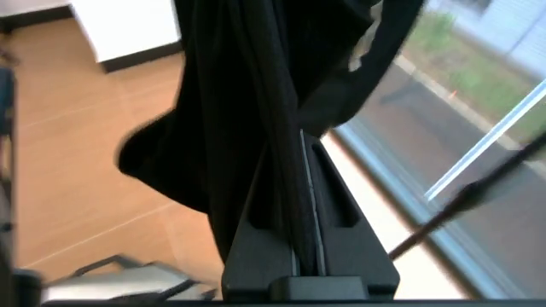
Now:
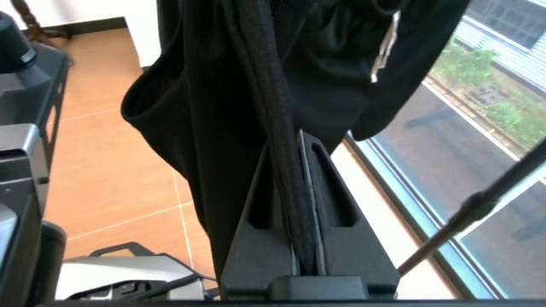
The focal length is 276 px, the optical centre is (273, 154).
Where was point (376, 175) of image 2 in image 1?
[356, 153]
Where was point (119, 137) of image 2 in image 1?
[85, 141]
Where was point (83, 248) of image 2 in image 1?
[62, 268]
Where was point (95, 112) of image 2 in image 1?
[53, 117]
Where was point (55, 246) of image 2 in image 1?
[33, 293]
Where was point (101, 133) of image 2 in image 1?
[63, 139]
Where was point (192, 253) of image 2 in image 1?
[181, 254]
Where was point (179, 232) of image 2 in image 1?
[165, 234]
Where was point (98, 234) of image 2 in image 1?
[78, 248]
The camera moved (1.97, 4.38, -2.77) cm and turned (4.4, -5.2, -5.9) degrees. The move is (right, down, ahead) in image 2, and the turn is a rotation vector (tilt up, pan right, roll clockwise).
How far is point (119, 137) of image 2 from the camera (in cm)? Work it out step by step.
In image 1: (85, 141)
Lens distortion: small
Without the rotation = (85, 141) rotated by (-4.4, 5.2, 5.9) degrees = (121, 145)
Parallax in y = 145 - 137 = 8 px, too small to triangulate
Estimated depth ≈ 150.6 cm
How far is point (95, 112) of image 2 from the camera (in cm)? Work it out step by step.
In image 1: (53, 117)
Lens distortion: too large to triangulate
Estimated depth ≈ 162.2 cm
